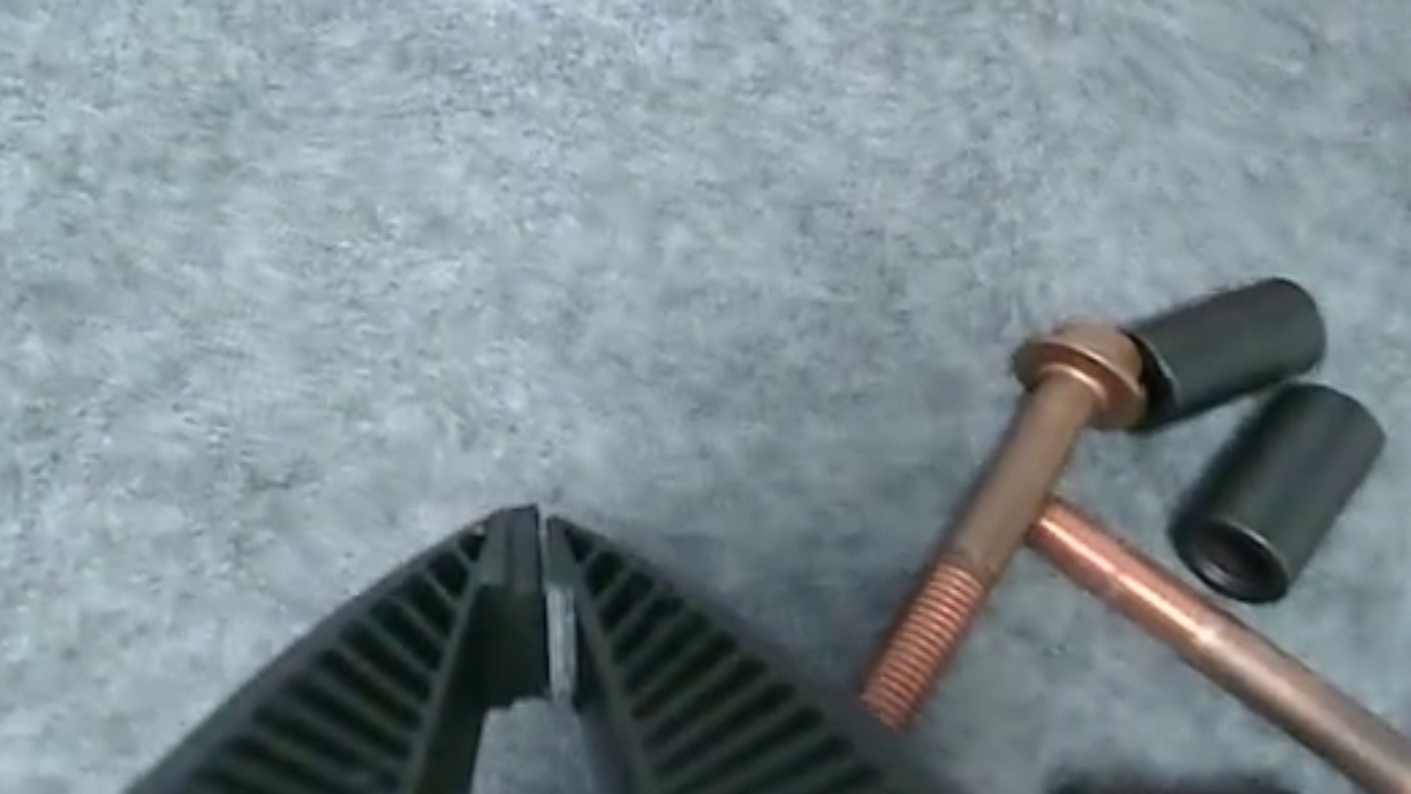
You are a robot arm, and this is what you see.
Could you tell me how long the black cylindrical sleeve is in the real world? Roughly is fine. I'd put the black cylindrical sleeve at 0.04 m.
Please compute the straight-line distance between the black cylindrical sleeve at (x=1273, y=488) and the long copper flanged bolt at (x=980, y=539). Roughly is fine. 0.05 m
please estimate depth for the long copper flanged bolt
Roughly is fine. I'd say 0.18 m.
